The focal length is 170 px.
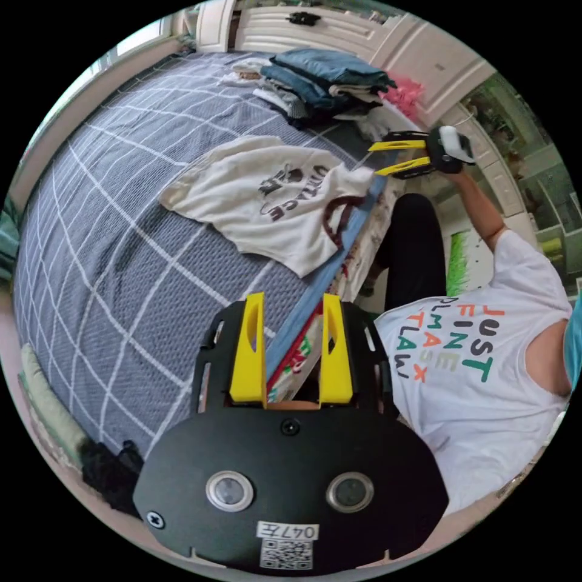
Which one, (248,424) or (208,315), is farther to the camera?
(208,315)

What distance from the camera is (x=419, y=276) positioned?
379mm

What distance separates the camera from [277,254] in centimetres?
30.7

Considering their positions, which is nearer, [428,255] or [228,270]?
[228,270]

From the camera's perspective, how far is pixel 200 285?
0.273m

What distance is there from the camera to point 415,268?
1.256 ft

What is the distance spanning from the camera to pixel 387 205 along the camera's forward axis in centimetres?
39.5

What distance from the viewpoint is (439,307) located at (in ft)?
0.963

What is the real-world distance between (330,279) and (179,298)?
280mm

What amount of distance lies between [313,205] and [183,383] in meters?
0.429

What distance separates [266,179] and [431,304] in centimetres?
47.3

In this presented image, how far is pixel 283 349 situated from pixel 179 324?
0.188 metres

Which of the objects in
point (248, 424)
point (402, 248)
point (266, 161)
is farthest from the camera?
point (402, 248)

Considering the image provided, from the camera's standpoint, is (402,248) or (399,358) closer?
(399,358)

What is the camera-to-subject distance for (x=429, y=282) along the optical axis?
0.369m

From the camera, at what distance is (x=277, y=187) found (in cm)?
32.0

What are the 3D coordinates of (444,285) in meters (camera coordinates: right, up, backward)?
(0.427, 0.028, -0.365)

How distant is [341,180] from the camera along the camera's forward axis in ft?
1.171

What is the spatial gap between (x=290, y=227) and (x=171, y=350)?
32.0 centimetres

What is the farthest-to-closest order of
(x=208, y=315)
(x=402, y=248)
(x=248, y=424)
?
(x=402, y=248)
(x=208, y=315)
(x=248, y=424)

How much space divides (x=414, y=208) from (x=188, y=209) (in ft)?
1.800

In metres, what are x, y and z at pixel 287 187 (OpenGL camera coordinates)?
(-0.012, 0.233, -0.327)

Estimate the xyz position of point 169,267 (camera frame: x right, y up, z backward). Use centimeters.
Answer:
(-22.6, 5.1, -26.3)
